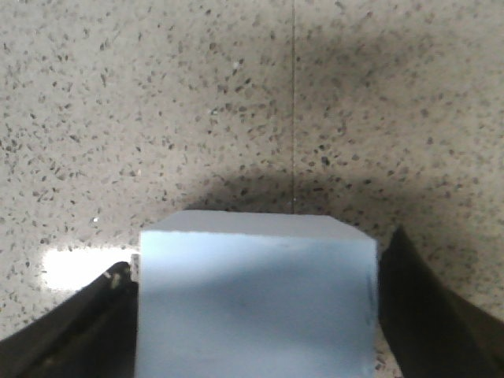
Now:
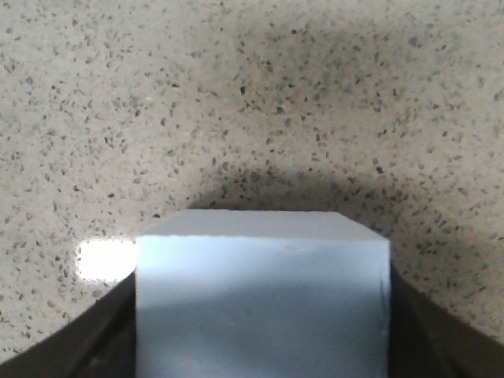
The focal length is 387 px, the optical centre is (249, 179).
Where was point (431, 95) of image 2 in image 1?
[37, 47]
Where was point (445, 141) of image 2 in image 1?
[53, 90]
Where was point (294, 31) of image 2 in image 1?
out of view
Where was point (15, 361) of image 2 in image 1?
on the gripper
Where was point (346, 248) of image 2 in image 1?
moved
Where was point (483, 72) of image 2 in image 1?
[86, 22]
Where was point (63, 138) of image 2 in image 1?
out of view
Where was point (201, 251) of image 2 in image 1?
moved
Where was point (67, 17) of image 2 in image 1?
out of view
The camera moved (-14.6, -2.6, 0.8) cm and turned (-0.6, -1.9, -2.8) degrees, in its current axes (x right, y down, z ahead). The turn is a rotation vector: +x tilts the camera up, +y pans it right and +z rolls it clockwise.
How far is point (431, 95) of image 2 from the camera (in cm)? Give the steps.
Same point in image 1: (37, 47)
Lens distortion: small
Corrected for the turn = (37, 47) rotated by (0.6, 1.9, 2.8) degrees = (59, 35)
Shift in x = 59 - 431 = -372 px
Pixels from centre = 59 - 249 = -190 px
Depth = (focal length × move right - pixels from centre × move ahead) / shift = (387 × (-14.6) - (-190) × 0.8) / (-372) = (-5650.2 - (-152)) / (-372) = -5498.2 / (-372) = 14.8 cm
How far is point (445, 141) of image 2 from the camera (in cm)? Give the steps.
Same point in image 1: (53, 90)
Lens distortion: small
Corrected for the turn = (53, 90) rotated by (0.6, 1.9, 2.8) degrees = (73, 78)
Shift in x = 73 - 445 = -372 px
Pixels from centre = 73 - 249 = -176 px
Depth = (focal length × move right - pixels from centre × move ahead) / shift = (387 × (-14.6) - (-176) × 0.8) / (-372) = (-5650.2 - (-140.8)) / (-372) = -5509.4 / (-372) = 14.8 cm
